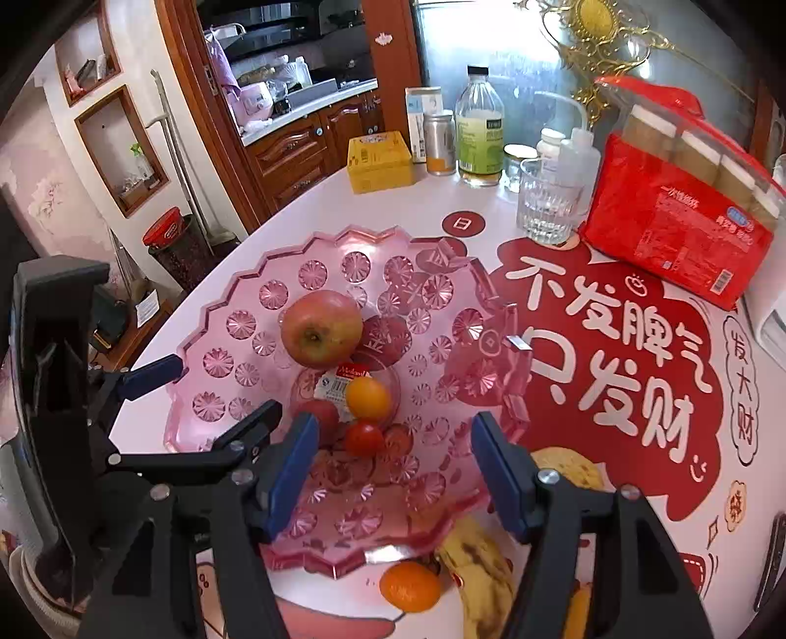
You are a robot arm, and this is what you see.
<question>When resizing the outline of the red apple near x=323, y=325 to match the small red fruit near x=364, y=440, would a scale factor above 1 be an error? Format: JSON</question>
<answer>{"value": "yes"}</answer>
<question>Which of the small red fruit near x=364, y=440 or the red apple near x=323, y=325 would leave more free room in a box after being packed? Format: JSON</question>
<answer>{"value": "the small red fruit"}</answer>
<question>Suppose the banana near x=467, y=551 stays put and the red apple near x=323, y=325 is blown away from it. Would the red apple near x=323, y=325 drift to the right in the photo? Format: JSON</question>
<answer>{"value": "no"}</answer>
<question>If this photo were printed on thin paper and viewed through the back against a light, would the banana near x=467, y=551 appear to the right or left of the red apple near x=323, y=325? Format: JSON</question>
<answer>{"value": "left"}</answer>
<question>If you slide a sheet of paper down over the printed photo from its top edge, which of the small red fruit near x=364, y=440 or the banana near x=467, y=551 gets hidden first? Format: JSON</question>
<answer>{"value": "the small red fruit"}</answer>
<question>In a top-to-bottom list of what's in the photo, would the banana near x=467, y=551 be placed ahead of the red apple near x=323, y=325? Format: JSON</question>
<answer>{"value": "no"}</answer>
